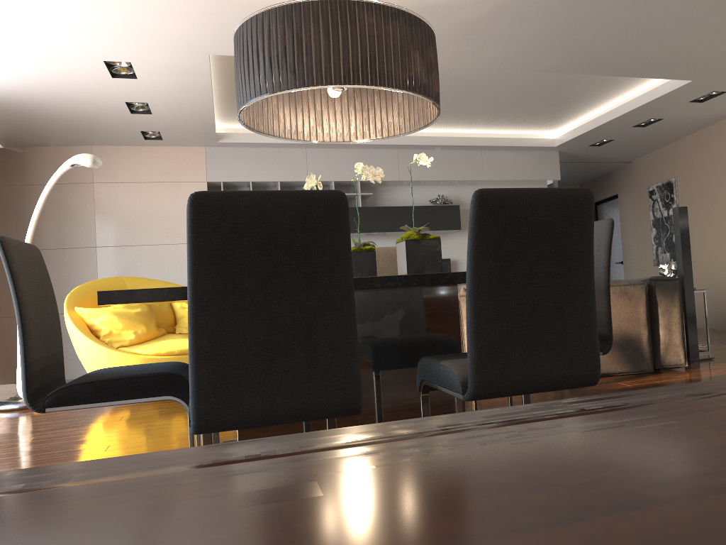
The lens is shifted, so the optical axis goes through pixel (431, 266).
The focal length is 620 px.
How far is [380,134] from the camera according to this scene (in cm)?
282

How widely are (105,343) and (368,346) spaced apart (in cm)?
326

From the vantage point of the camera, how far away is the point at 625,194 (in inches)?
391

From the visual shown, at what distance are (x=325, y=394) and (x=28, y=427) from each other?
339 cm

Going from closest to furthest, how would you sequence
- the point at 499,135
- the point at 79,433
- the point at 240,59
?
the point at 240,59 < the point at 79,433 < the point at 499,135

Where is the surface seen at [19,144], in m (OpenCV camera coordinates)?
(-4.32, -1.28, 6.55)

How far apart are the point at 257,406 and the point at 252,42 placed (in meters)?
1.36

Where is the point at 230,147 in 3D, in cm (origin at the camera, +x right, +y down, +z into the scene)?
(-232, -137, 720)

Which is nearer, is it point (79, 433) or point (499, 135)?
point (79, 433)

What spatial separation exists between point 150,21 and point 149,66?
80cm

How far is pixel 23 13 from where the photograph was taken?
372 cm

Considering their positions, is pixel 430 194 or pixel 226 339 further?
pixel 430 194

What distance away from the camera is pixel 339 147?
24.8 feet

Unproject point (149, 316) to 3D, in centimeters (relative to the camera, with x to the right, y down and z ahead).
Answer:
(-231, 41, 512)

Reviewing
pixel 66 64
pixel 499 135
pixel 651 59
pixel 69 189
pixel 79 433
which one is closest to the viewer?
pixel 79 433

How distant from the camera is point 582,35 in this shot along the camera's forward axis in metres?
4.58

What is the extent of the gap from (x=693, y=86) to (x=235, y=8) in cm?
430

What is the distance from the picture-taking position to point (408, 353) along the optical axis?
2.49 m

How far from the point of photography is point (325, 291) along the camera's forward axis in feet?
5.04

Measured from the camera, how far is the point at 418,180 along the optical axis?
7.88m

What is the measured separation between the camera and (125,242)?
6.81m

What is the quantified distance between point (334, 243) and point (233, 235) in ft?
0.78

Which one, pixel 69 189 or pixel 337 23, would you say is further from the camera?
pixel 69 189
